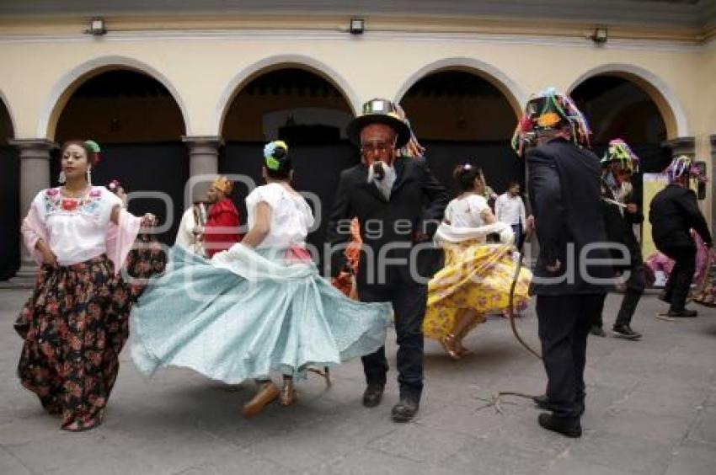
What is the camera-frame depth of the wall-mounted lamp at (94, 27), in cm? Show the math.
Edges: (84, 30), (107, 30)
Physical size across the view ~ 36.0 cm
Apparent size = 107 - 84 = 23 px
Focal length ~ 610 px
Distance = focal length * physical size / apparent size = 610 * 36.0 / 23 = 954.8 cm
